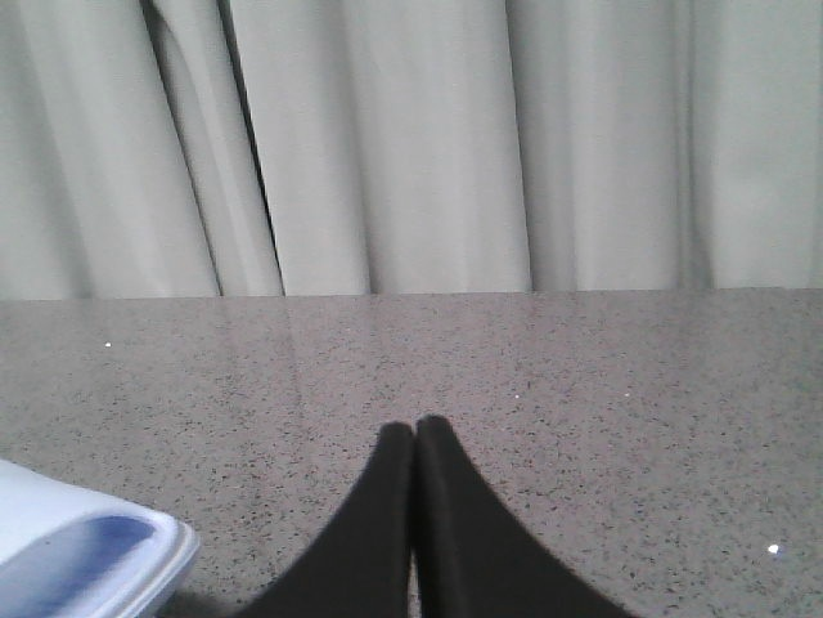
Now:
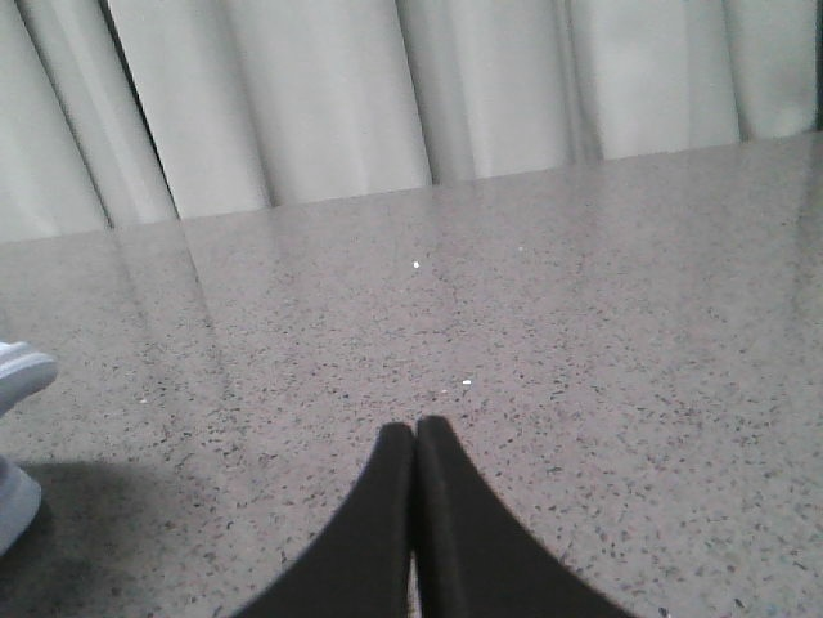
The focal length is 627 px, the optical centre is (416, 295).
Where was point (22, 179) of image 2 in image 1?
[148, 244]
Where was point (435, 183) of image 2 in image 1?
[536, 289]
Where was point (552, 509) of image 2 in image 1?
out of view
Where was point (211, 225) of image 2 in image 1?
[314, 309]
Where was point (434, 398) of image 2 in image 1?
hidden
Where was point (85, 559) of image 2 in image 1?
out of view
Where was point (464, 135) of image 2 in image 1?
[570, 246]
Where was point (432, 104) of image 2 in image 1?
[540, 214]
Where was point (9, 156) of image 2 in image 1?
[139, 222]
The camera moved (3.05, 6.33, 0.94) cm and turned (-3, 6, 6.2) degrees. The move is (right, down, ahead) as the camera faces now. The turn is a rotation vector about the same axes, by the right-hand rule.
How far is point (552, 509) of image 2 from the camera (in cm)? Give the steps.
Match in image 1: out of view, so can't triangulate
Depth ≈ 21.6 cm
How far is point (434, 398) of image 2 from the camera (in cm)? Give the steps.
Match in image 1: hidden, so can't triangulate
Depth ≈ 28.8 cm
